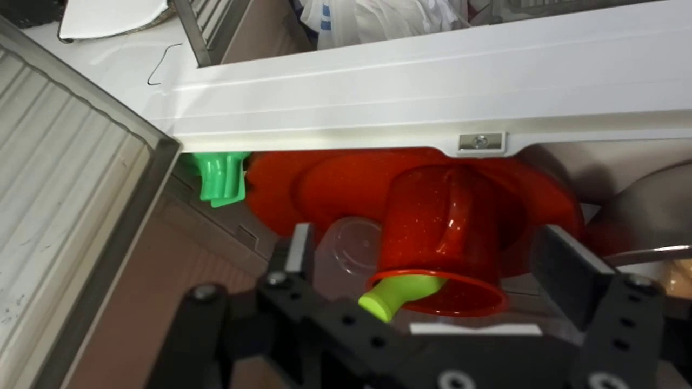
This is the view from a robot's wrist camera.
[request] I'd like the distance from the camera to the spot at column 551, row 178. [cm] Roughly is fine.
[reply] about 23 cm
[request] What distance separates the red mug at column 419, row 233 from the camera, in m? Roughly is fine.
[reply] about 0.24 m
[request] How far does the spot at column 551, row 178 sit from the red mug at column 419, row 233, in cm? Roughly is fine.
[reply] about 8 cm
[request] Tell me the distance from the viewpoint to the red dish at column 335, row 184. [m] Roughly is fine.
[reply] about 0.32 m
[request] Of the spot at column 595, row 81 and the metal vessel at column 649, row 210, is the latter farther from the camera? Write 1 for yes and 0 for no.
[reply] 1
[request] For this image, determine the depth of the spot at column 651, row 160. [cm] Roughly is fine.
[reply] about 23 cm
